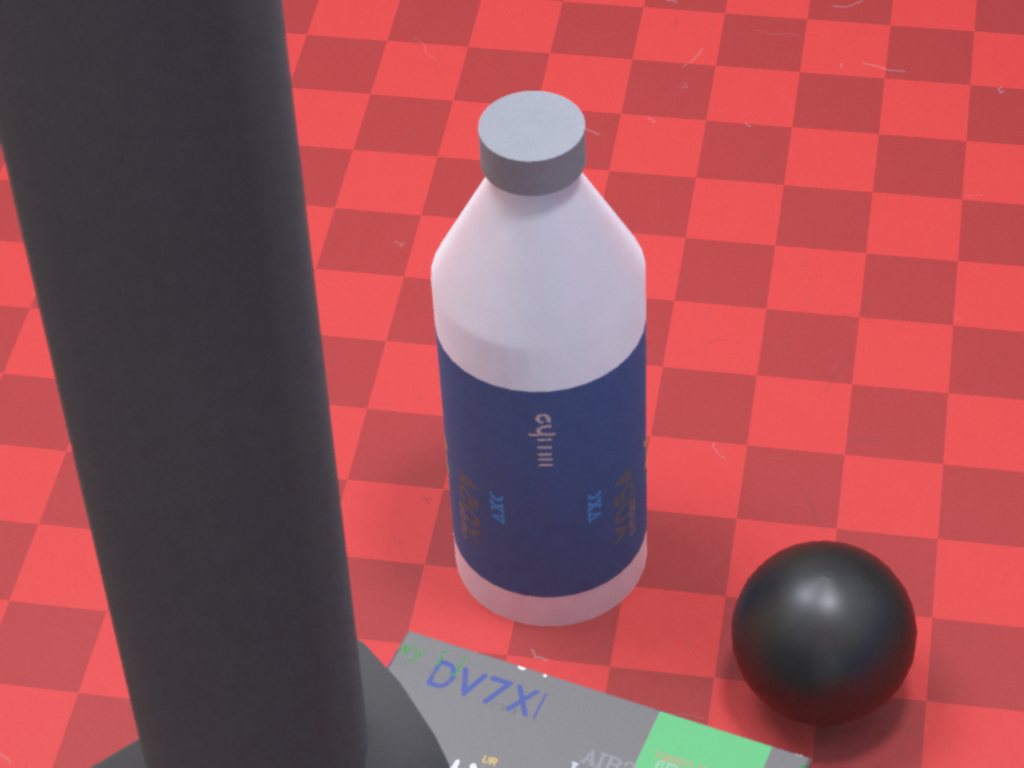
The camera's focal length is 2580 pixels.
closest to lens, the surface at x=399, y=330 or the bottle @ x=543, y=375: The bottle @ x=543, y=375
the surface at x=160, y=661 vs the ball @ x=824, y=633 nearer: The surface at x=160, y=661
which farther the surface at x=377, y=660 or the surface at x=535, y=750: The surface at x=535, y=750
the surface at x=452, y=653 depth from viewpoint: 28.7 inches
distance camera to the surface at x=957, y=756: 31.3 inches
